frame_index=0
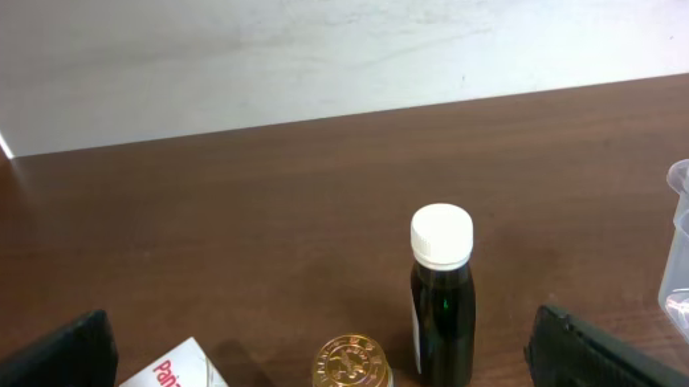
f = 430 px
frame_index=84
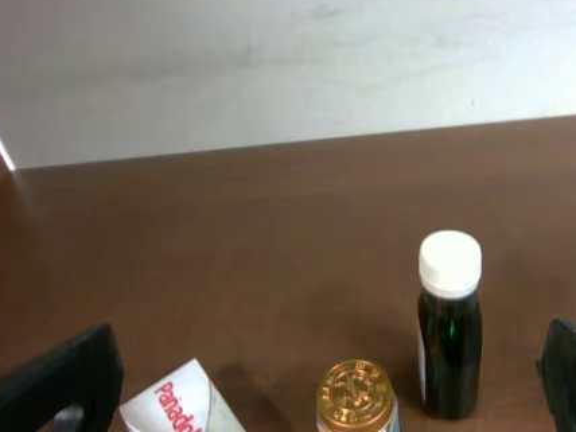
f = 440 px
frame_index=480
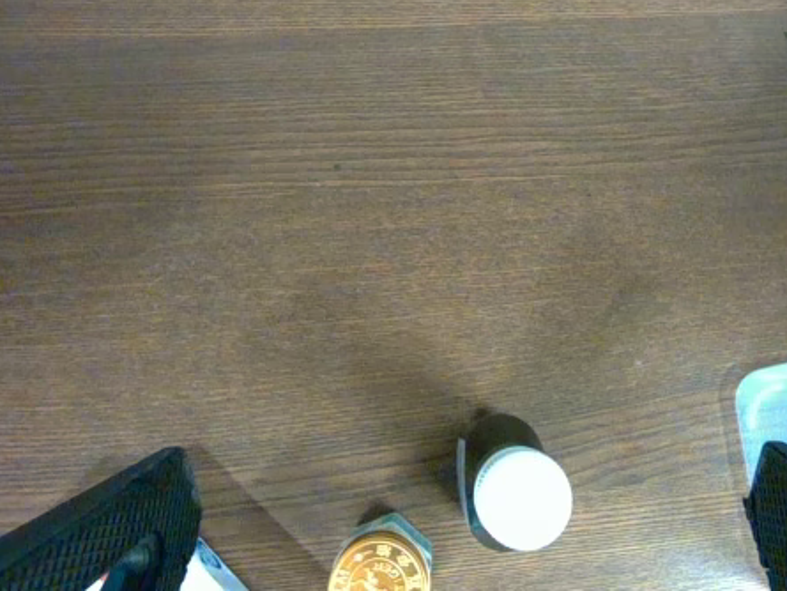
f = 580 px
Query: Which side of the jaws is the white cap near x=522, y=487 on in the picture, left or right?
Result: Right
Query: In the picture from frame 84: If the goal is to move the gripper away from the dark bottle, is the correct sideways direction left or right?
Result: Left
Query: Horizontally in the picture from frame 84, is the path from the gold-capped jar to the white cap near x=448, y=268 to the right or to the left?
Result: Right
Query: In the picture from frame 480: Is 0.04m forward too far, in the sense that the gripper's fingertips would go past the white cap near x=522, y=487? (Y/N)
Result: N
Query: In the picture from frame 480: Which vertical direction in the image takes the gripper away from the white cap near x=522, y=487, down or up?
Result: Up
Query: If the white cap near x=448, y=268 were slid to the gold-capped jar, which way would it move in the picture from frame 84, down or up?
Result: Down
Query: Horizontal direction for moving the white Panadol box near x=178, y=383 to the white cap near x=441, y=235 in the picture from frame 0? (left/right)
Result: Right
